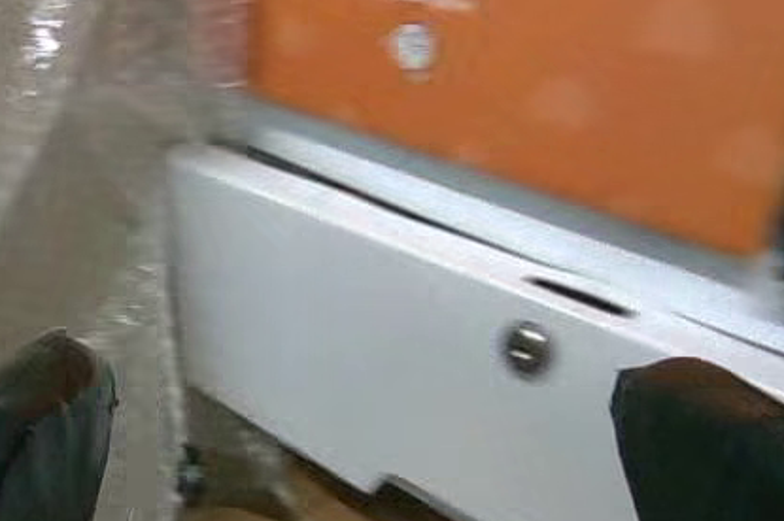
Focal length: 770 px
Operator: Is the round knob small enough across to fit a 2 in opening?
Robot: Yes.
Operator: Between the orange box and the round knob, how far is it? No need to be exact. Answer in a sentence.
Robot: The real-world distance between the round knob and the orange box is approximately 4 in.
